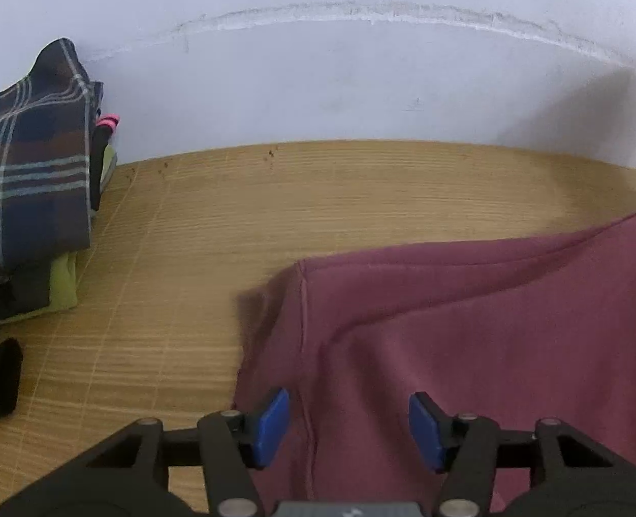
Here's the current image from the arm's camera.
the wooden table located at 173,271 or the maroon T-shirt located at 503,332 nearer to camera maroon T-shirt
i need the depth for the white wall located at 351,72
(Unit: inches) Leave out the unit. 14.1
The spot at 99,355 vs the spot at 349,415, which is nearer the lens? spot at 349,415
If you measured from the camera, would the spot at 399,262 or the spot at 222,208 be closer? spot at 399,262
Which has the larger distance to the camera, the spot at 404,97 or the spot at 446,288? spot at 404,97
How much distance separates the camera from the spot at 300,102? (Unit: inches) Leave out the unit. 15.0
